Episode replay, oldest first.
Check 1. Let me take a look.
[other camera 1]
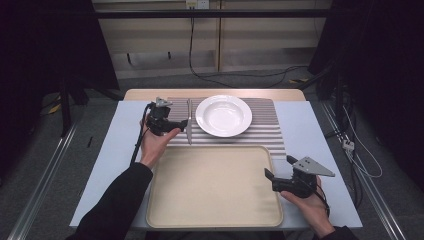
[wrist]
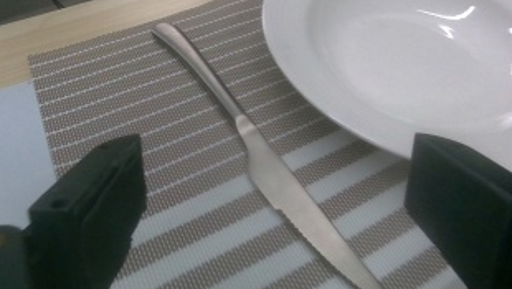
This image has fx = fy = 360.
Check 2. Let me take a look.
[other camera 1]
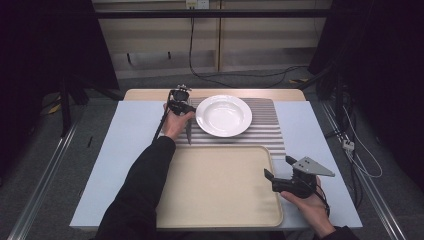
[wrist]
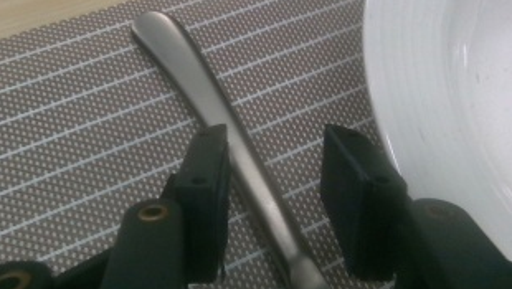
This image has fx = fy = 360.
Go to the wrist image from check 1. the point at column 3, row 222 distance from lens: 174 mm
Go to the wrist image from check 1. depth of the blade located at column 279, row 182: 193 mm
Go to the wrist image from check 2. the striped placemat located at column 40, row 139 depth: 119 mm
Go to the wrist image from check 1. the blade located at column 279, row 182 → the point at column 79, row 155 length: 112 mm
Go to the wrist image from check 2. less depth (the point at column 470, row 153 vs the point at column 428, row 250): The point at column 428, row 250
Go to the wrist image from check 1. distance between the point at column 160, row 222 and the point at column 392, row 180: 125 mm
